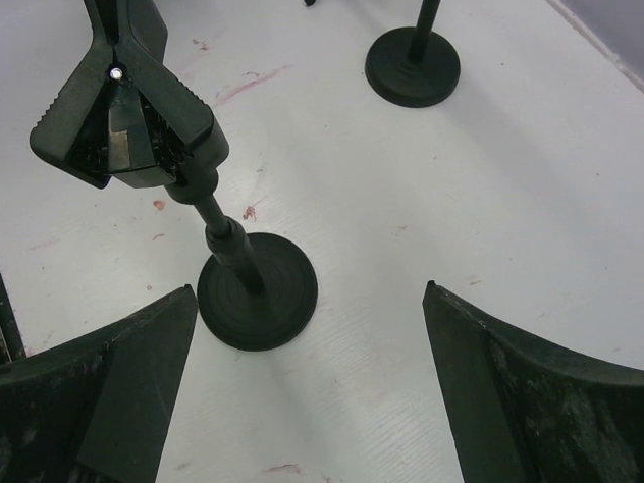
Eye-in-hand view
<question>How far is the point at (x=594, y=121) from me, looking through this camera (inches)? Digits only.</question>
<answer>17.6</answer>
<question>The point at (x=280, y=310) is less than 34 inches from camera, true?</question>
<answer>Yes.</answer>
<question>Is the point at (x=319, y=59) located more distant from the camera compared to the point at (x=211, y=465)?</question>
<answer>Yes.</answer>
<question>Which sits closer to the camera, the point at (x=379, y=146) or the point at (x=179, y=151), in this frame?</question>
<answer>point at (x=179, y=151)</answer>
